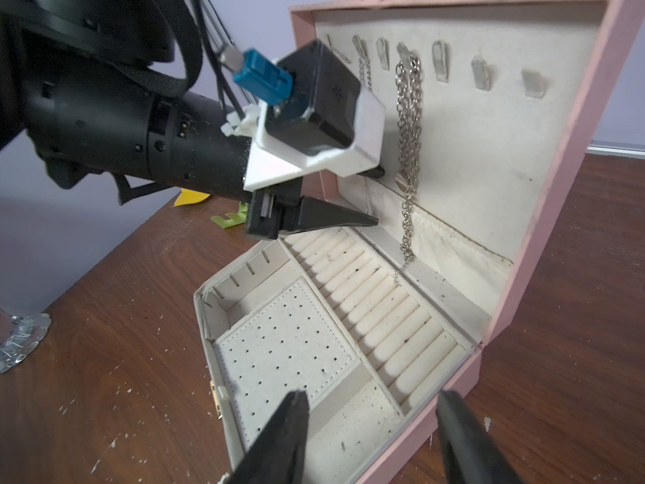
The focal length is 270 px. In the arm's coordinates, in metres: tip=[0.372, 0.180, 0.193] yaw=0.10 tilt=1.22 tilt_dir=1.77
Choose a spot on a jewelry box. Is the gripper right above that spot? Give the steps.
Jewelry box: pixel (550, 176)
Spot straight below the gripper: (411, 455)
Gap right in the image ≈ 0.086 m
Gap up in the image ≈ 0.069 m
Image right, in the arm's axes = (cos(yaw), sin(yaw)) = (cos(0.10), sin(0.10)) = (0.995, 0.100)
Image up, in the arm's axes = (-sin(yaw), cos(yaw)) = (-0.100, 0.995)
Move = gap right × image right + gap up × image up = 0.086 × (0.995, 0.100) + 0.069 × (-0.100, 0.995) = (0.079, 0.077) m
Goal = tip + move = (0.372, 0.180) + (0.079, 0.077) = (0.451, 0.257) m
Distance to move = √(0.079² + 0.077²) = 0.110 m
Lined up (within 0.02 m)? 0.110 ≥ 0.02, so no
